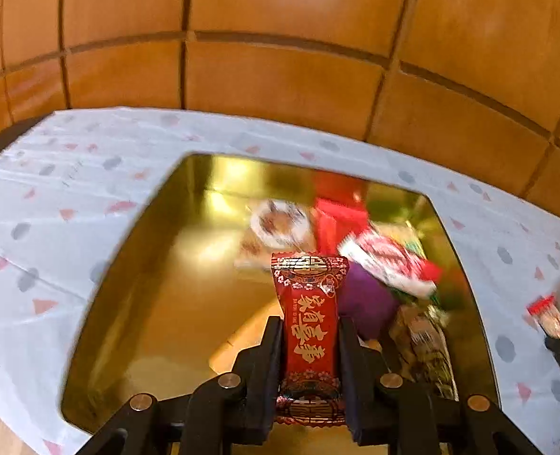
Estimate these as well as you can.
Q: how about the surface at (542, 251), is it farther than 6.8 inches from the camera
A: yes
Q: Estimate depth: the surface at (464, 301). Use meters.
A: 0.208
